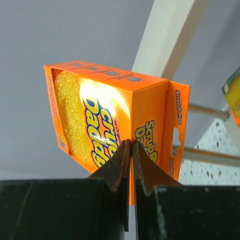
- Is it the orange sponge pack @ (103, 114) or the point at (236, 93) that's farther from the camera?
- The point at (236, 93)
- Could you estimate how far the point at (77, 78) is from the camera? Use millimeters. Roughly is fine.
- Approximately 172 mm
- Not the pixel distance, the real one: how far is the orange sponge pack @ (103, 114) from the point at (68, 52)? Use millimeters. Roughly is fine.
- Approximately 452 mm
